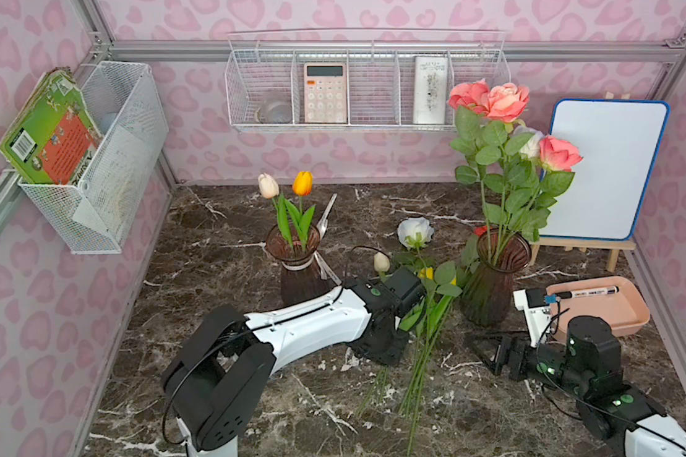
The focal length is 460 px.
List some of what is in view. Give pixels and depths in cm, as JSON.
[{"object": "orange artificial tulip", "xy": [294, 224], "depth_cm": 86.3}, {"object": "pink artificial tulip", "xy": [268, 185], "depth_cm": 81.9}]
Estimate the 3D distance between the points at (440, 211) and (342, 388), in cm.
50.0
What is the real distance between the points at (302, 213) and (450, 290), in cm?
36.6
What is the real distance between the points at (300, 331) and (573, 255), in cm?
76.9
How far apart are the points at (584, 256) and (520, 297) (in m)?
0.412
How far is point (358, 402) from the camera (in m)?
0.868
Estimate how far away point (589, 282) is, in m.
0.992
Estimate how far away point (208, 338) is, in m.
0.497
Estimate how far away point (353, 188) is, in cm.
122.1
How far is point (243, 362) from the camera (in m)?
0.472
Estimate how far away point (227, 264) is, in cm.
107.5
